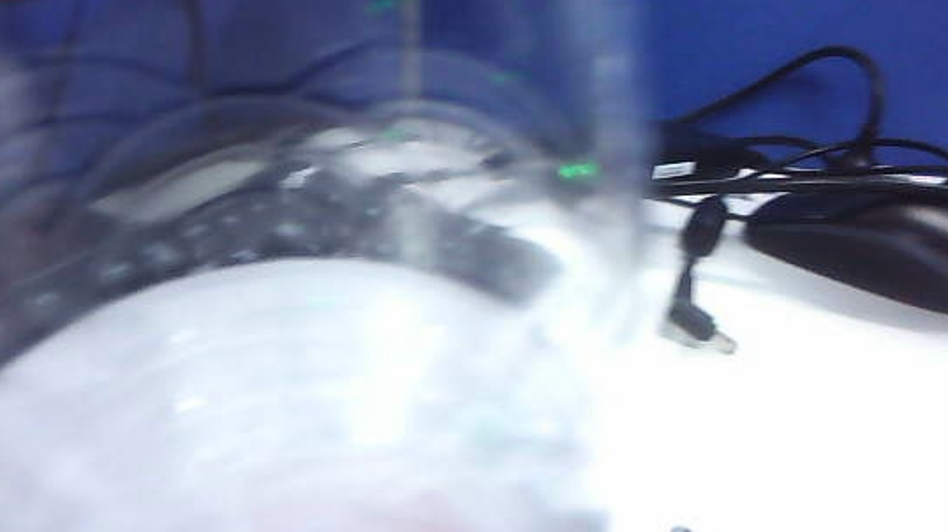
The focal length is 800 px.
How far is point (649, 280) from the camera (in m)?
0.345
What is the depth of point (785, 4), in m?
0.545
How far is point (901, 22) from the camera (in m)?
0.505
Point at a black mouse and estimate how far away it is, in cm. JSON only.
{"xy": [906, 251], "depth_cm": 31.9}
